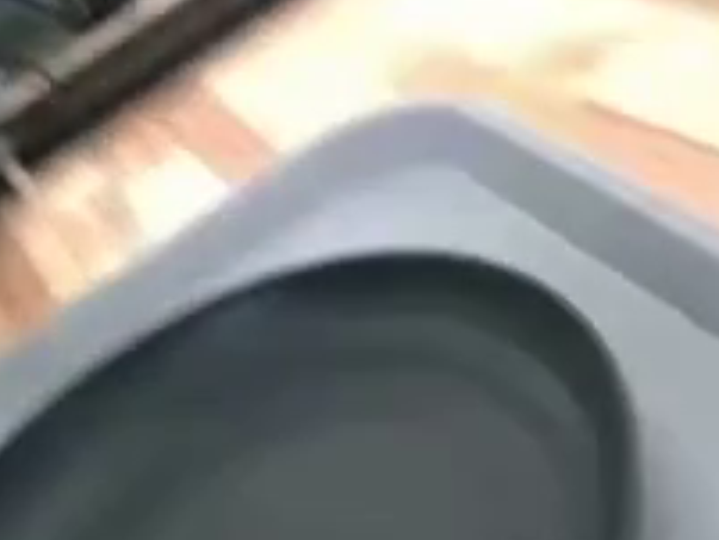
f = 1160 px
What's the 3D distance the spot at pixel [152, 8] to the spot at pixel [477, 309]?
0.488 m.

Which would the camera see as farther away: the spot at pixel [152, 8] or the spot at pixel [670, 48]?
The spot at pixel [152, 8].

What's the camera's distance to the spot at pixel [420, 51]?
0.606 m.

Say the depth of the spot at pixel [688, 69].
0.470 m.

